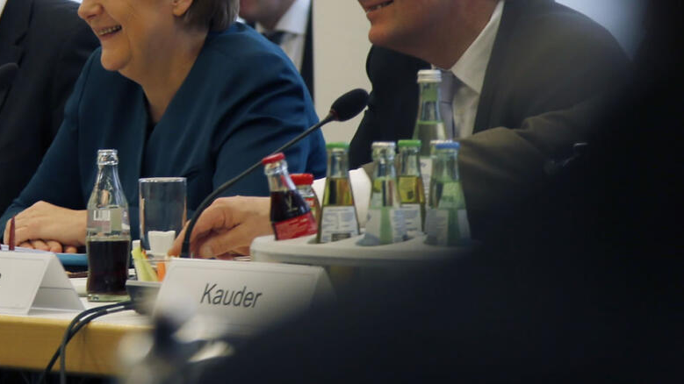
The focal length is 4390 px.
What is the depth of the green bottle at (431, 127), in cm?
554.7
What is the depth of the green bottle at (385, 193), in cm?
535.3
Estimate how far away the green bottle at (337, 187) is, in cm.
542.4
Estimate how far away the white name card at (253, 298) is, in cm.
534.1
